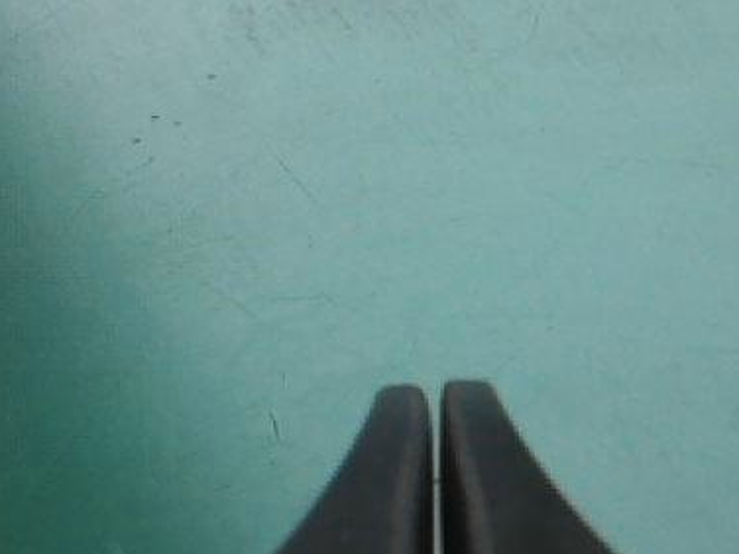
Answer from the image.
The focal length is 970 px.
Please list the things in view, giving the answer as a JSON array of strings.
["teal-green surface", "two dark gripper fingers"]
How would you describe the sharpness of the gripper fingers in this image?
The gripper fingers appear somewhat blurred and soft-edged.
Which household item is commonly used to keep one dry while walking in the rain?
An umbrella
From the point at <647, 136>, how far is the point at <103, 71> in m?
0.226m
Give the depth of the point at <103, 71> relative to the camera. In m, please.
0.413m
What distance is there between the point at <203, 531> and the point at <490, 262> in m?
0.126m
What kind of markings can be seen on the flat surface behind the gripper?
Thin scratches and small dark specks
